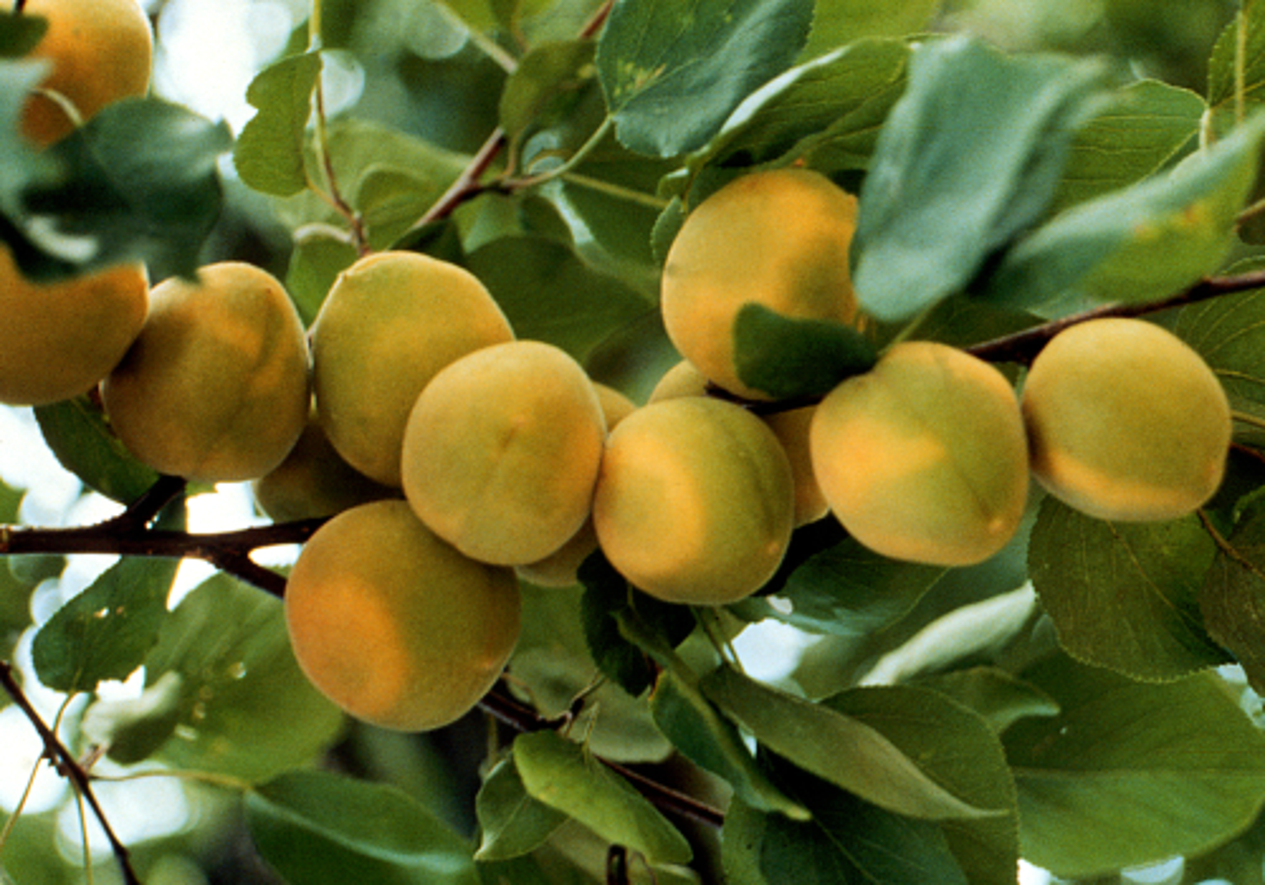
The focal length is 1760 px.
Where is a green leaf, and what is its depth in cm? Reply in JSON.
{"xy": [836, 749], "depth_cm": 32.2}
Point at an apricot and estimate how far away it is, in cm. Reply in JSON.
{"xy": [398, 618], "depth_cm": 34.8}
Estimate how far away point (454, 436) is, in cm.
33.3
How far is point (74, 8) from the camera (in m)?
0.335
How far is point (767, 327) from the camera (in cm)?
30.1
